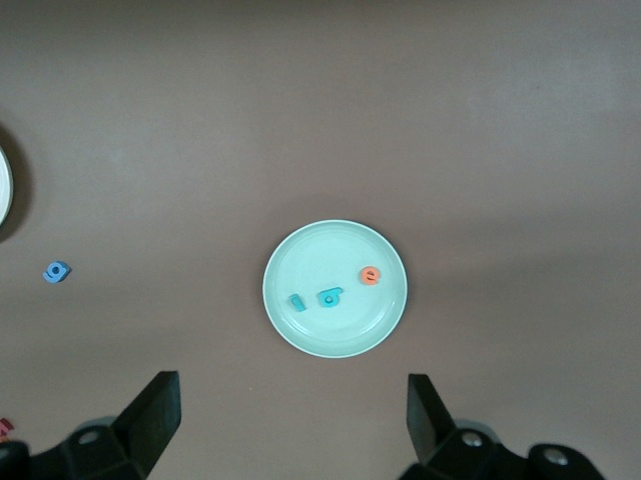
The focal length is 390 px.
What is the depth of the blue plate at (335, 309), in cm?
53.6
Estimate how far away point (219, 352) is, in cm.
57.6
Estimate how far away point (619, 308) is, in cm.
55.7
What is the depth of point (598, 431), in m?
0.59
